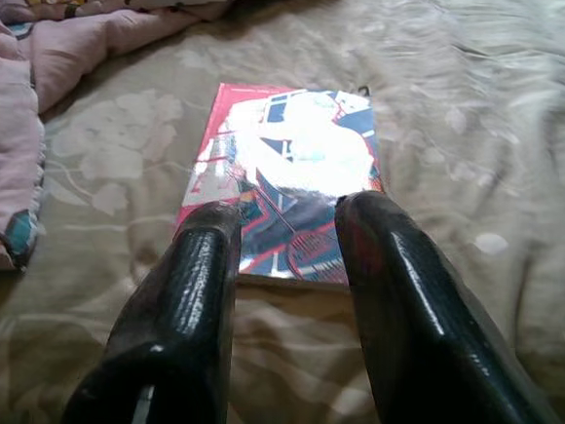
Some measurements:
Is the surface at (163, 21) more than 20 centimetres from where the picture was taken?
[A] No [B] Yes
[B]
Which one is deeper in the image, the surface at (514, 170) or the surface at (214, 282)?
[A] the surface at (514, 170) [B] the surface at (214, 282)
[A]
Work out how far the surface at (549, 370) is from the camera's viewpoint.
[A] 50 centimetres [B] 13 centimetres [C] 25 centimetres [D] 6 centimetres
[C]
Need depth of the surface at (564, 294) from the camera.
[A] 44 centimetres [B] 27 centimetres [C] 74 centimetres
[B]
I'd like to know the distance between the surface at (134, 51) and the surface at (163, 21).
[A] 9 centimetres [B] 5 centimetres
[B]
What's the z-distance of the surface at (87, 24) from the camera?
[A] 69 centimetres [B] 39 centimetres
[B]
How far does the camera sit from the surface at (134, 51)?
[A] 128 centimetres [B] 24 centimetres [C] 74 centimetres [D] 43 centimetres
[D]
